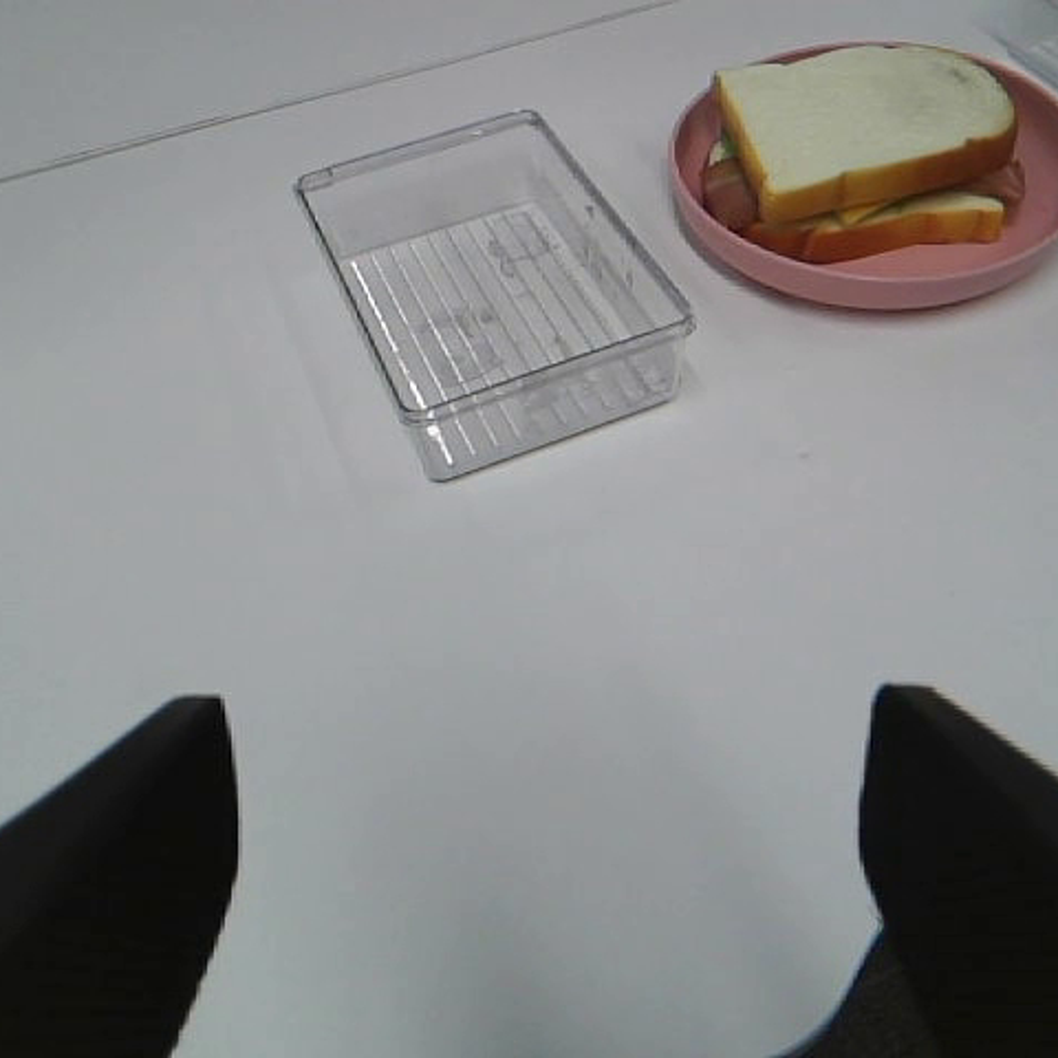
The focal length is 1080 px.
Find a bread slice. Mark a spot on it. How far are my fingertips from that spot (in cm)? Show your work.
Where the fingertips would meet: pixel (544, 766), depth ≈ 12.1 cm
Bread slice: pixel (869, 122), depth ≈ 53.7 cm
Forward = object depth − fingertip depth = 53.7 − 12.1 = 41.6 cm
Right of the fingertips ≈ 15.9 cm
Down from the fingertips ≈ -20.8 cm
Distance = √(forward² + right² + down²) = √(41.6² + 15.9² + (-20.8)²) = 49.2 cm
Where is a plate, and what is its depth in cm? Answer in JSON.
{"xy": [918, 276], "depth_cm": 53.2}
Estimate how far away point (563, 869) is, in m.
0.361
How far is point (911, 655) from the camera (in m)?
0.405
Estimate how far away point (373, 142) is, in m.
0.653
